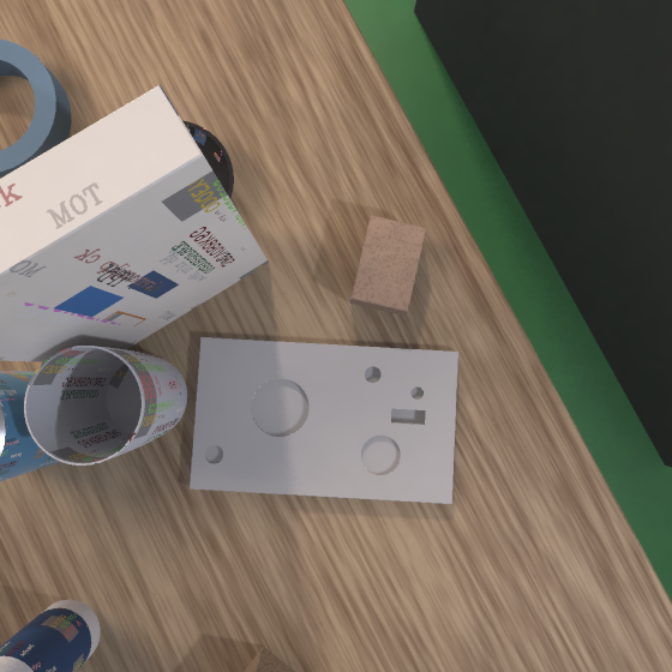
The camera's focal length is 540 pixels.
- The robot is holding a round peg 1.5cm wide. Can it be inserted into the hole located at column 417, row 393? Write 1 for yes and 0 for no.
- 0
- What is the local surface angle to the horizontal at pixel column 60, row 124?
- 90 deg
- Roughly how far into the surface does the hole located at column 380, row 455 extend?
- 0.3cm
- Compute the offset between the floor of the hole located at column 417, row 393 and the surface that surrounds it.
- 0.5cm
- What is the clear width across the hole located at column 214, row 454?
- 1.4cm
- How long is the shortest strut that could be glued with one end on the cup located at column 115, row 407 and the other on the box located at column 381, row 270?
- 14.3cm
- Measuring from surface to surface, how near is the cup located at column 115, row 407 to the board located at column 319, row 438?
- 0.8cm
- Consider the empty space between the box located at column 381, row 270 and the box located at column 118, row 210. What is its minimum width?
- 7.1cm
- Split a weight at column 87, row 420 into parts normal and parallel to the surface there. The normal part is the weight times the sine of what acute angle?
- 2 deg
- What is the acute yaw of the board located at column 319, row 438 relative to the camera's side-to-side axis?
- 3 deg
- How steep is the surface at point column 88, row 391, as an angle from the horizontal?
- 87 deg
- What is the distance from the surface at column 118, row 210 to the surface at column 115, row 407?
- 24.3cm
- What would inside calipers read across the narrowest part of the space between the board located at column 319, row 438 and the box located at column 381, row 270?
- 2.6cm
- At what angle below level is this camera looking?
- 86 deg
